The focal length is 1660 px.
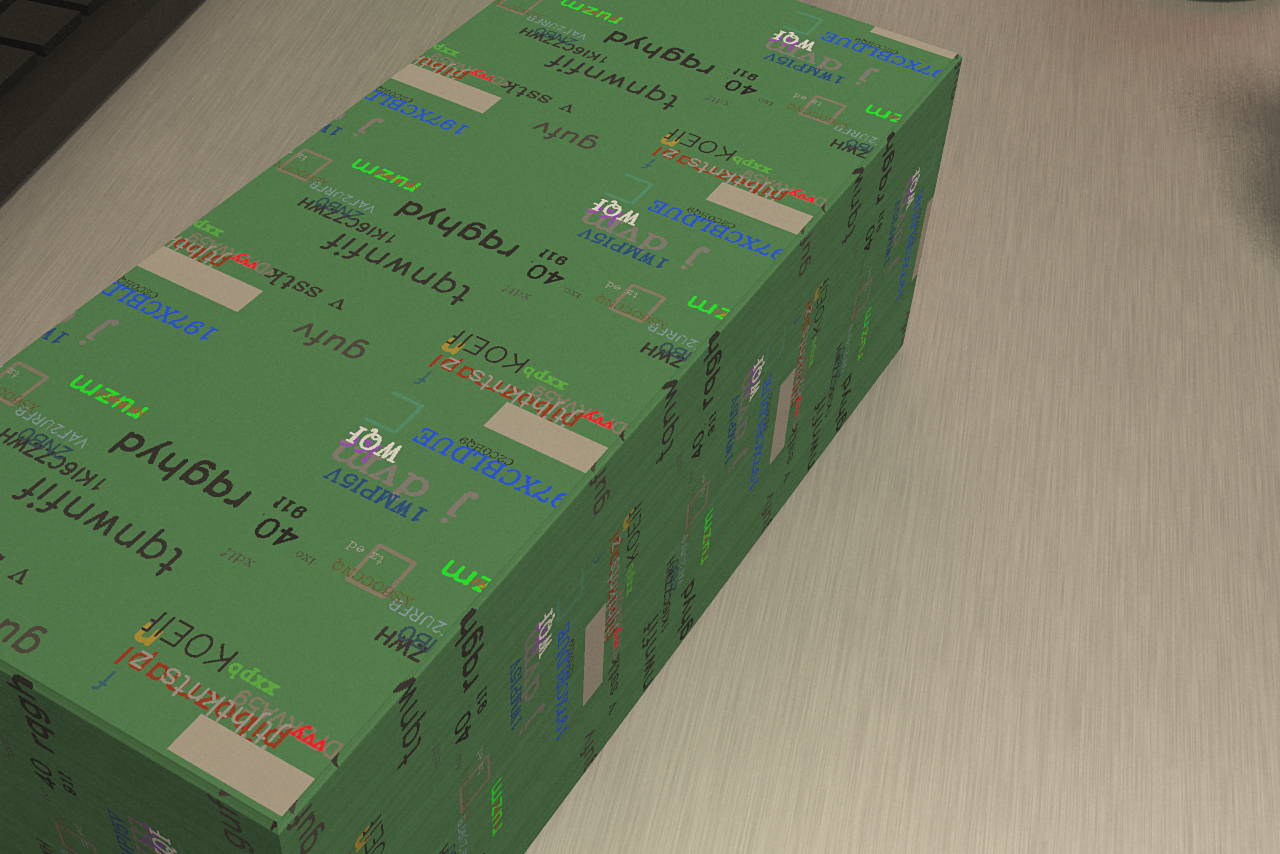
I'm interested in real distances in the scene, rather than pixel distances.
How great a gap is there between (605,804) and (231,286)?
9.7 cm

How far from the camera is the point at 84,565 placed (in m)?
0.198

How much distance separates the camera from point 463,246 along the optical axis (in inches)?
9.65

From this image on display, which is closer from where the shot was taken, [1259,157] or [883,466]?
[883,466]

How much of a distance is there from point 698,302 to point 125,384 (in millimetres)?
80

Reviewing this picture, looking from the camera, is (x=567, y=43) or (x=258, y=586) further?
(x=567, y=43)

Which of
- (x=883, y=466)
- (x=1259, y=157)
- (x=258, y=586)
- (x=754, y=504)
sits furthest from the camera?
(x=1259, y=157)

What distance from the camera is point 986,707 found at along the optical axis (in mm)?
274

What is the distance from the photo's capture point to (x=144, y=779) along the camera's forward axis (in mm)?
184

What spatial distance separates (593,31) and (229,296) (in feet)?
0.297

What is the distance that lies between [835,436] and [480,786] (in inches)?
4.84

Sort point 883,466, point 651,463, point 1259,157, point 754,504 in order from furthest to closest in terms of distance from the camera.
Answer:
point 1259,157 > point 883,466 > point 754,504 > point 651,463

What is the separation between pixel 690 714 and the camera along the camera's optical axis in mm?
270

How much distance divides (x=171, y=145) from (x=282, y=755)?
23.2 cm

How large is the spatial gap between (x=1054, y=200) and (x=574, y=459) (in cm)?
20.1

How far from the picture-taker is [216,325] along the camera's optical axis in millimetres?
230

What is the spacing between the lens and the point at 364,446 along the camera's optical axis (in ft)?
0.703

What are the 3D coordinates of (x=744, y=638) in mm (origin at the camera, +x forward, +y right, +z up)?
(282, 18, -36)

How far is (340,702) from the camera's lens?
0.608ft

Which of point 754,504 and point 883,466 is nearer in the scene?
point 754,504

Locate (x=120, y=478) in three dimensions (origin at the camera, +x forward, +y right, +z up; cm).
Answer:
(20.8, -6.5, -0.6)

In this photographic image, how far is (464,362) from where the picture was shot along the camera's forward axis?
22.7 centimetres

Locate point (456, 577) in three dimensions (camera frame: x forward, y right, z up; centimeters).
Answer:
(19.9, -2.2, -1.8)
